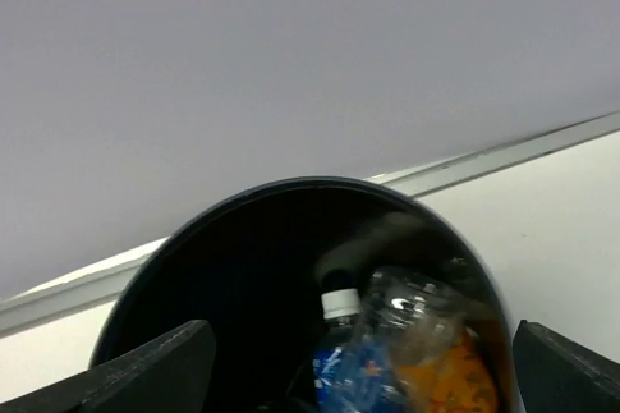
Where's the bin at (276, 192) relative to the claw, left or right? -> left
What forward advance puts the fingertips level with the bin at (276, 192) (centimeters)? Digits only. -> 13.8
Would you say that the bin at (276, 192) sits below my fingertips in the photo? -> no
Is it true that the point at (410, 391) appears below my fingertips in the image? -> yes
